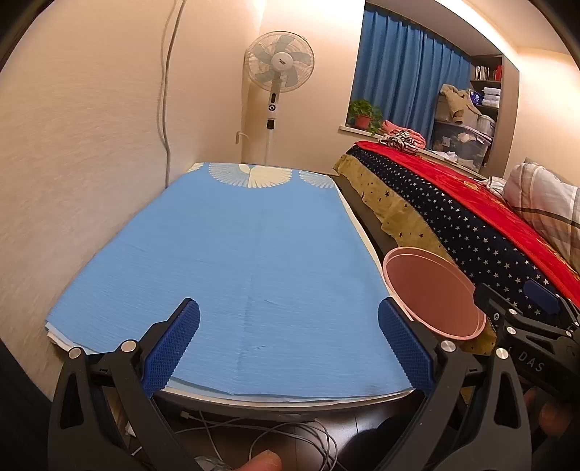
How far is point 332,198 from where the picture was taken (mm)?
Maybe 566 millimetres.
is point 262,184 behind point 312,260 depth-wise
True or false?
True.
For this image, determine the depth of the blue-covered counter at 236,261. Use mm.
321 millimetres, roughly.
Quick sanity check: point 319,332 more than 460 millimetres out from the camera? True or false?
False.
Is the camera more than 800 millimetres away from point 135,200? True or false?
False.
Can you tell how far point 337,192 is from the camera (mm)?
It's 584 millimetres away.
What's the z-distance of point 347,227 from the camera (mm)?
The camera is 447 millimetres from point 347,227.
